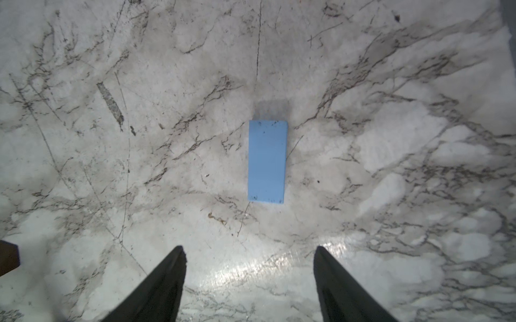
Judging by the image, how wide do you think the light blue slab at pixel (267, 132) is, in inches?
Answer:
1.1 inches
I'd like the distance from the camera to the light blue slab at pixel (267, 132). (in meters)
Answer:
0.134 meters
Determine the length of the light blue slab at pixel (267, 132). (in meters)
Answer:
0.059 meters
